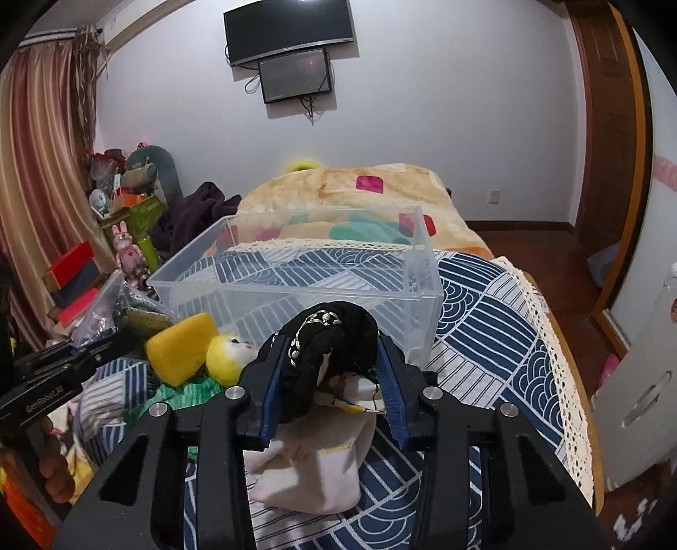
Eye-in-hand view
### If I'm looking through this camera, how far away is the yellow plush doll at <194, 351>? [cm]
17.3 cm.

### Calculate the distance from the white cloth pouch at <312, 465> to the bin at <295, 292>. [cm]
10.7 cm.

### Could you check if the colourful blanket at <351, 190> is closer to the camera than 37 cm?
No.

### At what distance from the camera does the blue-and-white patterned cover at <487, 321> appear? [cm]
21.2 cm.

